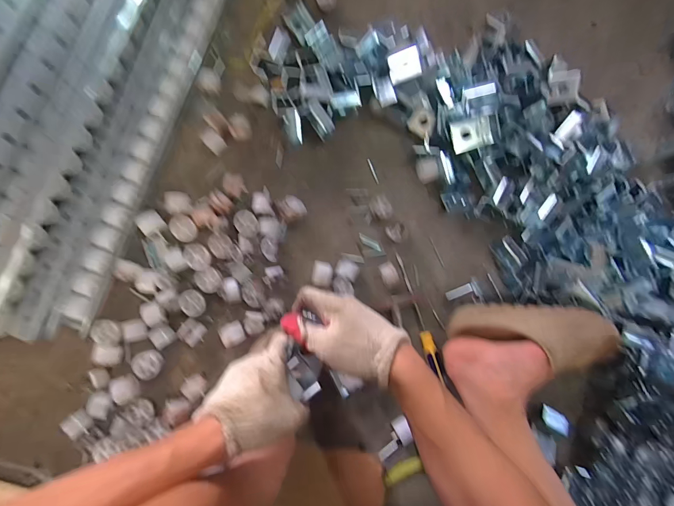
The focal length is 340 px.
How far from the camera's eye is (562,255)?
59.3 cm

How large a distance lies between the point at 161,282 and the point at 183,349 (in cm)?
11.3

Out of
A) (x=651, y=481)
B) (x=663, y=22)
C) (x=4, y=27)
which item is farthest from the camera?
(x=663, y=22)

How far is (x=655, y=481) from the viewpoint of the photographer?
49.5cm

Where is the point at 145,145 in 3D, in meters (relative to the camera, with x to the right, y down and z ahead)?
(-0.294, -0.164, 0.526)

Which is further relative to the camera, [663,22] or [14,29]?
[663,22]

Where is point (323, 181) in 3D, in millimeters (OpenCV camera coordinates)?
(-23, -124, 594)

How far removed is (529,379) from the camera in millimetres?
490

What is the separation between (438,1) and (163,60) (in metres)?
0.515

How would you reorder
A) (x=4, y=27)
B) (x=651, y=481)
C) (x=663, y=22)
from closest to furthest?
(x=4, y=27)
(x=651, y=481)
(x=663, y=22)

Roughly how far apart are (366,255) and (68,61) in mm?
499

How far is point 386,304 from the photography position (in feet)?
1.889

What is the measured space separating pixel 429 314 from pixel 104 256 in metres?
0.521

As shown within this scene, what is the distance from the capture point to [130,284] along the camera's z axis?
0.528 metres

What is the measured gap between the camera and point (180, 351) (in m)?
0.542

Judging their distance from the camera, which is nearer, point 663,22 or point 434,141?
point 434,141

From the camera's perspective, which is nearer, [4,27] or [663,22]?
[4,27]

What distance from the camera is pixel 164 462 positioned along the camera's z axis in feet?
0.919

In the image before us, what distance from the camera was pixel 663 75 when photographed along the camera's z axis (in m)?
0.707

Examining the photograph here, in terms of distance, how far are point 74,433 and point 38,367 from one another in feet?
0.368

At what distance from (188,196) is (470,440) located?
0.512 metres

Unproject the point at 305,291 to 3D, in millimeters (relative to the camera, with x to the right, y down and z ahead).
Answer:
(-38, 45, 406)

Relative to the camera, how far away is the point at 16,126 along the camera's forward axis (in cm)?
43.3
